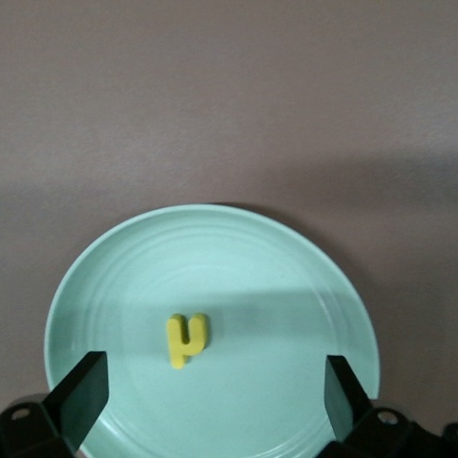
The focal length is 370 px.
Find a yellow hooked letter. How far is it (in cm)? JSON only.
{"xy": [186, 340], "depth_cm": 23.3}
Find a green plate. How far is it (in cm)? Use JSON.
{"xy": [313, 278], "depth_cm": 21.6}
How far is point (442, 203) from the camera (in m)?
0.214
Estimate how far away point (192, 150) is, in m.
0.223
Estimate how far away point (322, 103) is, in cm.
21.1
